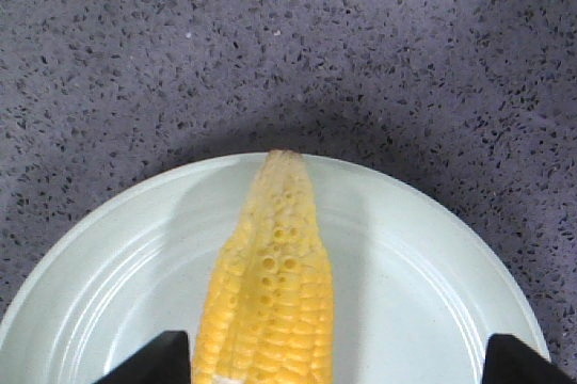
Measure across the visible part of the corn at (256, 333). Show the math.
Actual size ≈ 3.8 cm
Endpoints: (201, 328), (332, 340)
Apparent size = √((332 - 201)² + (340 - 328)²) = 132 px
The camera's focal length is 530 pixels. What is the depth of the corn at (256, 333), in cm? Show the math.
Distance = focal length × actual size / apparent size = 530 × 3.8 / 132 = 15.3 cm
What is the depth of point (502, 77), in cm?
20.0
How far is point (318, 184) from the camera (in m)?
0.170
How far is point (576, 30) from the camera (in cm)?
20.2
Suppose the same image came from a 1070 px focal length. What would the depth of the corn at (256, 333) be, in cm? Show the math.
Distance = focal length × actual size / apparent size = 1070 × 3.8 / 132 = 30.8 cm
